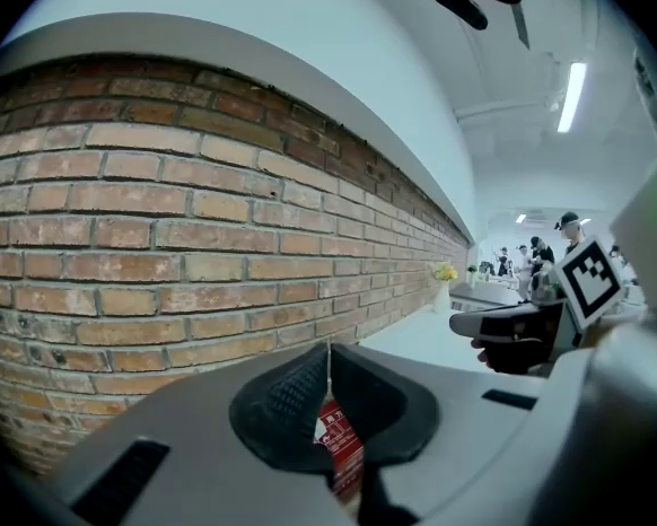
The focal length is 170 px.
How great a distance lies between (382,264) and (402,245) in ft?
0.642

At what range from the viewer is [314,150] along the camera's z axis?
0.409 meters

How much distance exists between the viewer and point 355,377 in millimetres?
82

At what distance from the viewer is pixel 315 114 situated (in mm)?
394

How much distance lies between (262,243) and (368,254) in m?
0.373

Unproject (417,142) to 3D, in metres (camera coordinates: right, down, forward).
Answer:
(0.332, -0.448, 0.516)

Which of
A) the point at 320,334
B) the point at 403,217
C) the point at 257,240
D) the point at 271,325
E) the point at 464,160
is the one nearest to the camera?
the point at 257,240

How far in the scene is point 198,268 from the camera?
0.272 metres

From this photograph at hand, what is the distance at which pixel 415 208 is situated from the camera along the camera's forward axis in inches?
33.41

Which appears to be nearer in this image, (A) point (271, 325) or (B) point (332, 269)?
(A) point (271, 325)

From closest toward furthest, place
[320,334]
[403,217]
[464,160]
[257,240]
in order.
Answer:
[257,240], [320,334], [403,217], [464,160]

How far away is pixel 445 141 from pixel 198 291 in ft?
4.728

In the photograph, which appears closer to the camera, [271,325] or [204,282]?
[204,282]

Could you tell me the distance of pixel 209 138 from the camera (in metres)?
0.249

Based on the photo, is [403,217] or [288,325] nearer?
[288,325]

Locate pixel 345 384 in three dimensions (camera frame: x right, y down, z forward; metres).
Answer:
(0.010, 0.072, 0.088)

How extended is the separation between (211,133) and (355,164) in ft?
1.379

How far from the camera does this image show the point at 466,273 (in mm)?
2493

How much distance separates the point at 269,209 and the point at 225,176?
0.114 m

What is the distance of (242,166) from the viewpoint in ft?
0.989

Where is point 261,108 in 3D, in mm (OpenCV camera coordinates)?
(-156, -361, 300)

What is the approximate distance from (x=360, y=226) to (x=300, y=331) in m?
0.375

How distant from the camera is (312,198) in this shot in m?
0.422
